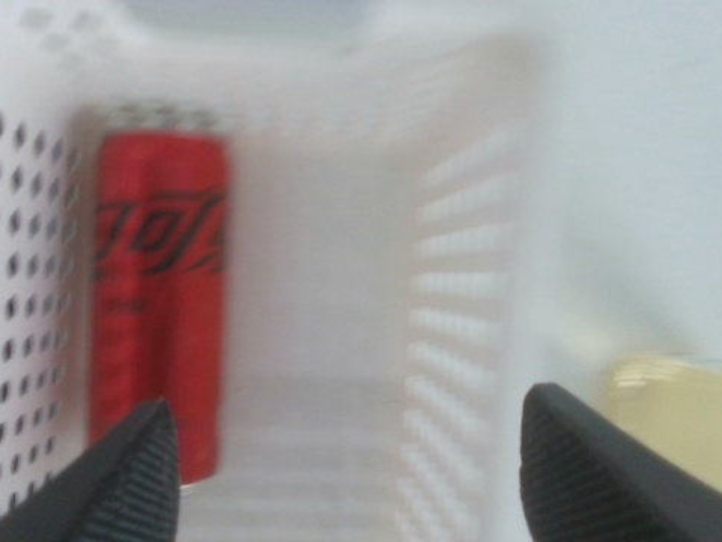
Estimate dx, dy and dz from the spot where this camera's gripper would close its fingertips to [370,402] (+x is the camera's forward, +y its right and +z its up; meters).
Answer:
(0.182, 0.004, -0.029)

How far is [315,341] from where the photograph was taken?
11.68 inches

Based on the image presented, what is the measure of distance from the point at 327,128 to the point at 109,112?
0.277ft

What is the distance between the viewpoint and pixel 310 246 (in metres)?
0.30

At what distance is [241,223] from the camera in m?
0.29

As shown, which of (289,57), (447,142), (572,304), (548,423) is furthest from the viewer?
(572,304)

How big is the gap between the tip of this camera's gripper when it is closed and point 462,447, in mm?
131

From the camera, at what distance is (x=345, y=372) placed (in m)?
0.30

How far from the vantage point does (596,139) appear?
32.9 cm

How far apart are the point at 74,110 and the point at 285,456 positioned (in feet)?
0.54

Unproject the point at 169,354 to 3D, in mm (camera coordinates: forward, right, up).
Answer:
(255, -72, -31)

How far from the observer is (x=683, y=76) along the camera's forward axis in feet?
1.09

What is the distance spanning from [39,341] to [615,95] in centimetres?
27.7

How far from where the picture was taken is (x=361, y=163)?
0.30m

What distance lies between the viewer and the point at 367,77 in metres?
0.23

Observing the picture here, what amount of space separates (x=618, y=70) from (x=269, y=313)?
202 mm

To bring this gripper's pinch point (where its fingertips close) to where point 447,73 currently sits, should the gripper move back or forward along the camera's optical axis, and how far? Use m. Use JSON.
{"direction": "forward", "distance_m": 0.108}

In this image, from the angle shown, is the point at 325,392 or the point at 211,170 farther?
the point at 325,392

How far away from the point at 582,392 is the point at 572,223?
0.263 feet

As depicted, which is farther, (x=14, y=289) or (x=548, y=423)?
(x=14, y=289)

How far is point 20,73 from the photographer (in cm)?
22.0

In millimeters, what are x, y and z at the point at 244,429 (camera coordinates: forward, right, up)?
(295, -51, -69)

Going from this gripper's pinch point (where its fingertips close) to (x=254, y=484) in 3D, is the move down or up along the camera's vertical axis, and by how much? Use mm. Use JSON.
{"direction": "down", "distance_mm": 64}

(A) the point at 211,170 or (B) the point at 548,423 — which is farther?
(A) the point at 211,170

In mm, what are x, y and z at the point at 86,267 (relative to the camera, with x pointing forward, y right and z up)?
(284, -115, 2)

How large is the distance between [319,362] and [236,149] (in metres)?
0.10

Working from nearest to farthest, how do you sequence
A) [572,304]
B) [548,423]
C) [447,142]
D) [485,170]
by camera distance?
1. [548,423]
2. [485,170]
3. [447,142]
4. [572,304]
